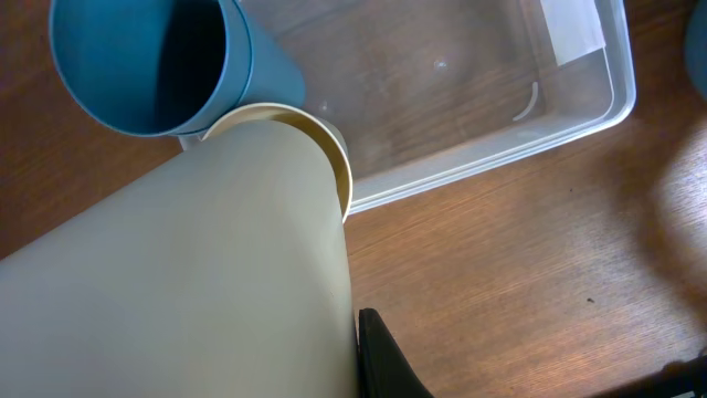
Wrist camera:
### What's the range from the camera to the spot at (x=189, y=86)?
242 millimeters

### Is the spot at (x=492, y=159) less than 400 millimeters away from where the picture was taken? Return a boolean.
true

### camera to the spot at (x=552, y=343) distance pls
373 millimeters

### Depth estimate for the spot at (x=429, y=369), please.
395 millimeters

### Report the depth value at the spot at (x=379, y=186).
358 millimeters

